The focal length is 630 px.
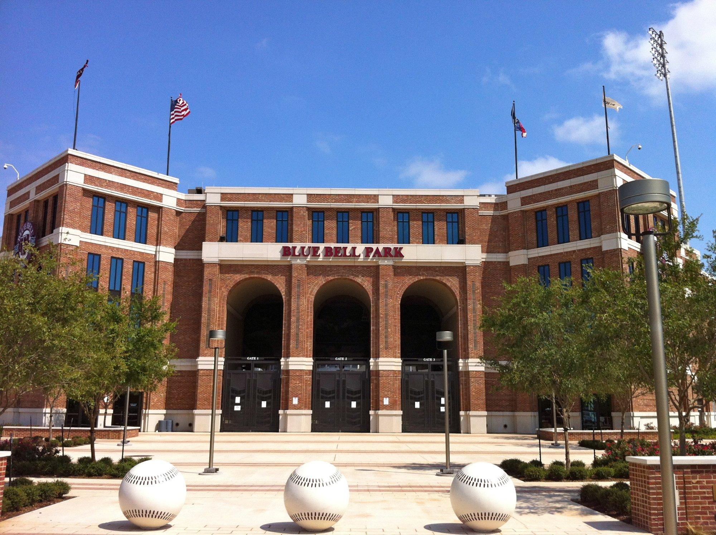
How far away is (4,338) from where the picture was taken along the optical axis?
13094mm

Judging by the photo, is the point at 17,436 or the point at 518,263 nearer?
the point at 17,436

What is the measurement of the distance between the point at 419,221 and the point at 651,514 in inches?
1259

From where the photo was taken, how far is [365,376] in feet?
131

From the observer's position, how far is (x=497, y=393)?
129ft

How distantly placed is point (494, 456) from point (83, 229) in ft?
90.2

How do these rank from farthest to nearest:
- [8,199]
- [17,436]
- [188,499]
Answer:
1. [8,199]
2. [17,436]
3. [188,499]

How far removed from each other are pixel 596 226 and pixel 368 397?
17.6 meters

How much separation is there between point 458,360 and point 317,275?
1063cm

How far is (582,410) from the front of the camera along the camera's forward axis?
3741cm

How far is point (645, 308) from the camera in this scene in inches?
489

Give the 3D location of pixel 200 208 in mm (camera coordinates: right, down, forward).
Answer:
(-10700, -3996, 42500)

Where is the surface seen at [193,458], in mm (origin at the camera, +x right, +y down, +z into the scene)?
(-5872, 6791, 22312)

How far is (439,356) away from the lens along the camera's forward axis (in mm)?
48969

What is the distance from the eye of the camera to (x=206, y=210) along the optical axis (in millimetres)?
41656

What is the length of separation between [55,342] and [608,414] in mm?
32361

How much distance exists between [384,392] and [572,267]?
14022mm

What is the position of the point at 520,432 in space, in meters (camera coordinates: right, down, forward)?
(10.09, 10.25, 38.84)

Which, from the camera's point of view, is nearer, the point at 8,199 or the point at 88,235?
the point at 88,235

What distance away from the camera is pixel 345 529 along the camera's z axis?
10.8 m

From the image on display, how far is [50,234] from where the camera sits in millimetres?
38625

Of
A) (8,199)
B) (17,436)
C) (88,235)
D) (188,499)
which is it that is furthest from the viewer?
(8,199)

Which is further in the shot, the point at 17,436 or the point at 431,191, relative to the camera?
the point at 431,191
